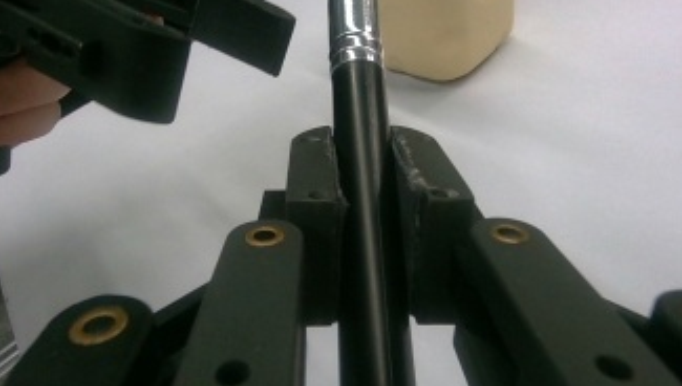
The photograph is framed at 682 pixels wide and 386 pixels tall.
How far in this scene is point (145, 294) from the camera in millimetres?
255

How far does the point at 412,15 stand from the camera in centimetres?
28.5

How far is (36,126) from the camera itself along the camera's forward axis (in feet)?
0.641

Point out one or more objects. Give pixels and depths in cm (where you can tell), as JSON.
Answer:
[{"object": "black handle", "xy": [368, 273], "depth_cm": 8.5}, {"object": "silver ferrule", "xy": [351, 7]}]

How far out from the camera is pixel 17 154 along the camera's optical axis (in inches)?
16.45

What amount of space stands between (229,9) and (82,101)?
37.9cm

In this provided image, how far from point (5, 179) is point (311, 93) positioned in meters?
0.284

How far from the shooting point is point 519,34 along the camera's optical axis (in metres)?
0.337

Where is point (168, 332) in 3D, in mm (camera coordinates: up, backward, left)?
(-20, -67, 25)

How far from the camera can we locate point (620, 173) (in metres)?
0.227

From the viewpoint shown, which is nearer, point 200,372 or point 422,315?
point 200,372

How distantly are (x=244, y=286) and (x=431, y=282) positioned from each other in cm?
3.5

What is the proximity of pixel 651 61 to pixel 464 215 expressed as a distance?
0.272 m

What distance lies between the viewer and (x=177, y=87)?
107 mm

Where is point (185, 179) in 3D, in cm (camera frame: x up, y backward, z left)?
(1.0, -32.2, 11.1)

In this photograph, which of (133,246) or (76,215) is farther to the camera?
(76,215)

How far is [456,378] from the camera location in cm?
18.1

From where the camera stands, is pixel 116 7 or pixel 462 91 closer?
pixel 116 7
